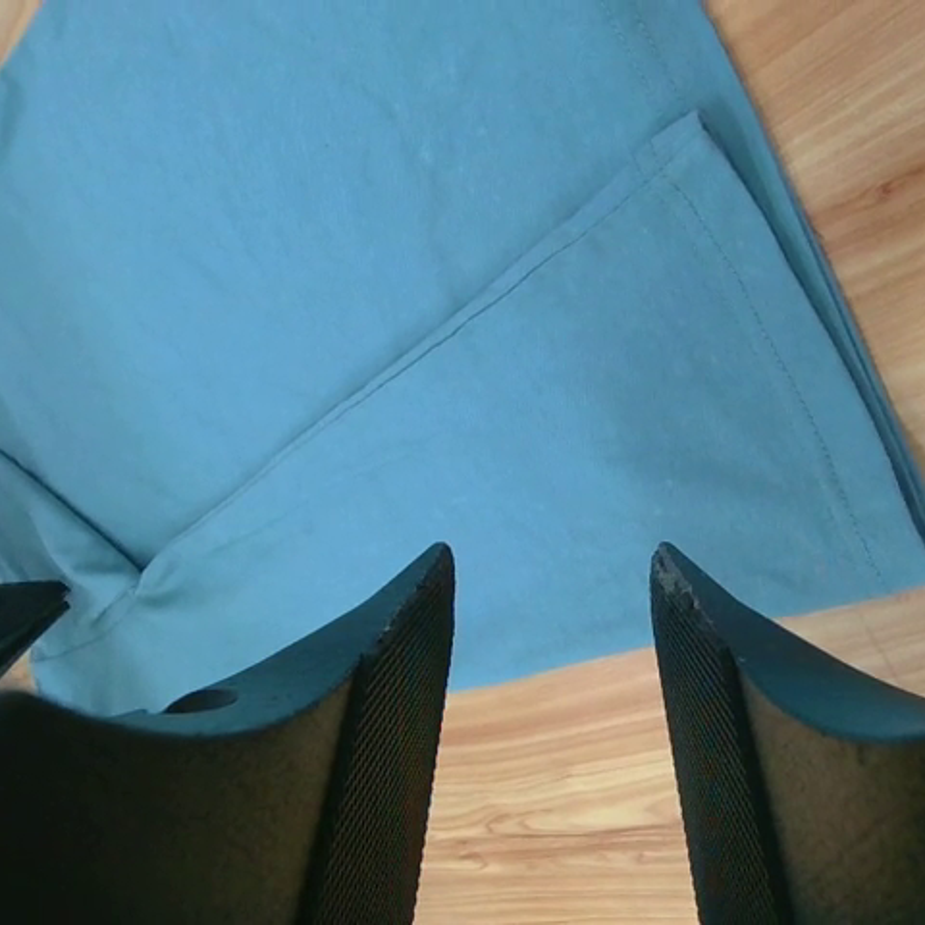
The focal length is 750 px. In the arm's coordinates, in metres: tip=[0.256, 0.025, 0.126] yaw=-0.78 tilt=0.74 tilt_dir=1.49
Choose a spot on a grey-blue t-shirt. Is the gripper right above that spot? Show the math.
Grey-blue t-shirt: at (338, 251)
Where the gripper would land: (732, 427)
Error right in the picture ~ -0.167 m
Error up in the picture ~ 0.051 m
Picture right, in the arm's axes = (cos(yaw), sin(yaw)) = (cos(-0.78), sin(-0.78)) = (0.711, -0.703)
Picture up, in the arm's axes = (-sin(yaw), cos(yaw)) = (0.703, 0.711)
Move = error right * picture right + error up * picture up = -0.167 * (0.711, -0.703) + 0.051 * (0.703, 0.711) = (-0.083, 0.154) m
Goal = tip + move = (0.256, 0.025) + (-0.083, 0.154) = (0.173, 0.179) m
Distance to move = sqrt((-0.083)**2 + 0.154**2) = 0.175 m
Lined up (within 0.02 m)? 0.175 >= 0.02, so no
